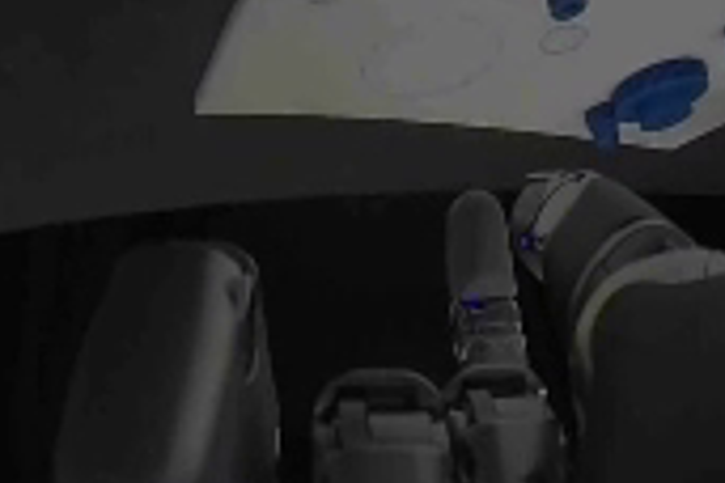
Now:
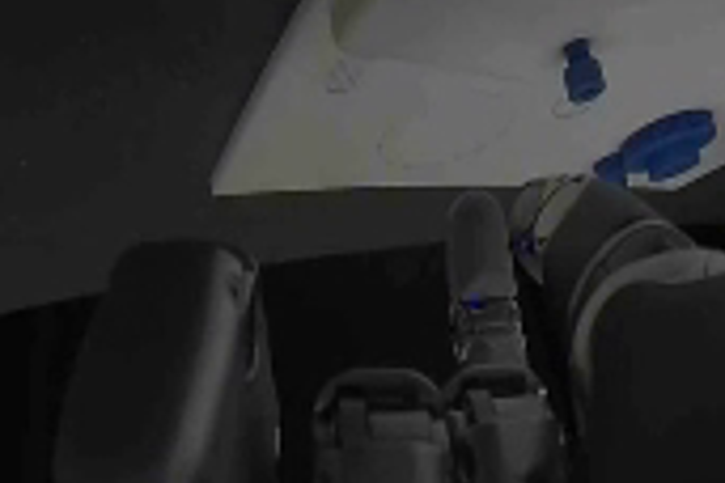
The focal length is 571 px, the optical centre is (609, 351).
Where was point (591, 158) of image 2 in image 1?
[581, 107]
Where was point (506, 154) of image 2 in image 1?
[494, 92]
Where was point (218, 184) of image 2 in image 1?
[202, 102]
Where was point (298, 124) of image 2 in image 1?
[282, 39]
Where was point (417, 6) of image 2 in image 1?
out of view
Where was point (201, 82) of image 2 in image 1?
out of view
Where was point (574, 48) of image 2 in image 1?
out of view
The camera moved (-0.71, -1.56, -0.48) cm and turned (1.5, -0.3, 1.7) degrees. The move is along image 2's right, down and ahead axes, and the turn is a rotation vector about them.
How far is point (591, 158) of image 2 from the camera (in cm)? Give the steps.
In image 1: (581, 107)
Lens distortion: too large to triangulate
Depth ≈ 33.3 cm
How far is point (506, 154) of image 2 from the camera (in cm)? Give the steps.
In image 1: (494, 92)
Lens distortion: too large to triangulate
Depth ≈ 27.7 cm
